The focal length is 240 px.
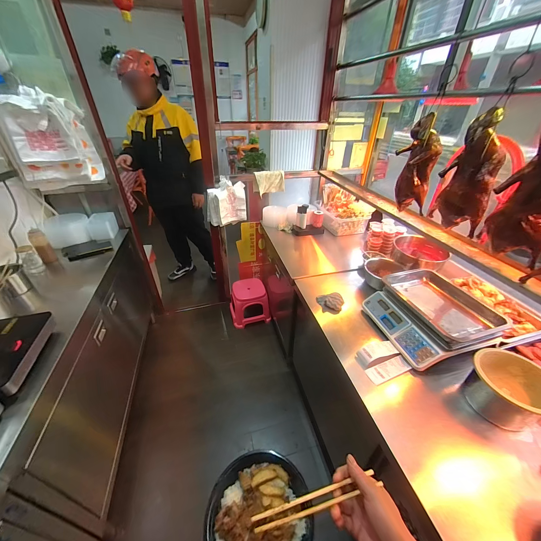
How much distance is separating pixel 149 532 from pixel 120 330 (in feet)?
3.065

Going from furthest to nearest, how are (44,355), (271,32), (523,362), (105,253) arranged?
(271,32) > (105,253) > (44,355) > (523,362)

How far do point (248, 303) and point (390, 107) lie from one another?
1.770 metres

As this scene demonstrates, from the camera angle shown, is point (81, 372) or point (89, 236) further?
point (89, 236)

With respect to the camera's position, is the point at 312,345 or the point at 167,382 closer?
the point at 312,345

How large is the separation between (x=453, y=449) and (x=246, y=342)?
139.6cm

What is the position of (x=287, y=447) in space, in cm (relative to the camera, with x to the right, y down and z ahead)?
(9.4, 97.0, 130.9)

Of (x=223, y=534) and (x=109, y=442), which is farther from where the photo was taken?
(x=109, y=442)

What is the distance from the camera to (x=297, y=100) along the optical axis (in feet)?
7.296

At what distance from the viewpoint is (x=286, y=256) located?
6.556 feet

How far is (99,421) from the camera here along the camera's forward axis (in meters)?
1.087

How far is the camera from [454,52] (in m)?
0.811

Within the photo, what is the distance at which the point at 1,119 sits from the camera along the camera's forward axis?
1.051 meters

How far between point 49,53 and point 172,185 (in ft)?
3.234

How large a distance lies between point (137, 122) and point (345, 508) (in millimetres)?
2399

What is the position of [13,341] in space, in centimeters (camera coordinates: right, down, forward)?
(-80.1, 22.0, 74.7)

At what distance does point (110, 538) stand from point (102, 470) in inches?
11.01

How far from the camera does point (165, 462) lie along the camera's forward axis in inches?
48.68

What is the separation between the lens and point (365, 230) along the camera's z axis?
174.7cm

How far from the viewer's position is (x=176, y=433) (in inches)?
52.02

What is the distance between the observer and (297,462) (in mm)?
1268

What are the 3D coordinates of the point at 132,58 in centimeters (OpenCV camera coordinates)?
(-92.7, -142.5, 160.9)

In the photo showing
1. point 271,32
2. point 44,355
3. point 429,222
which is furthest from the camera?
point 271,32
